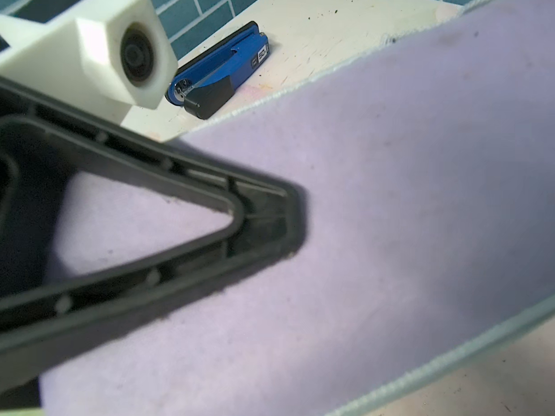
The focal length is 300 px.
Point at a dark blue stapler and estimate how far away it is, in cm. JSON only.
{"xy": [206, 81], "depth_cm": 38.9}
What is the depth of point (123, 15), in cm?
9.0
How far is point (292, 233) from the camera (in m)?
0.066
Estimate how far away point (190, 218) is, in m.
0.070
